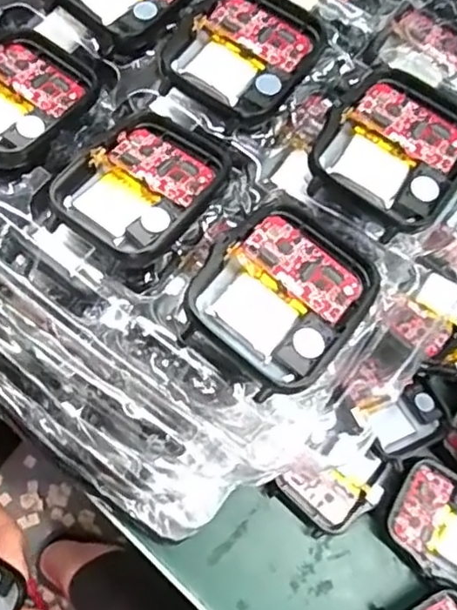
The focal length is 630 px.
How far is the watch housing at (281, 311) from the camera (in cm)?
15.8
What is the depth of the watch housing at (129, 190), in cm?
17.1
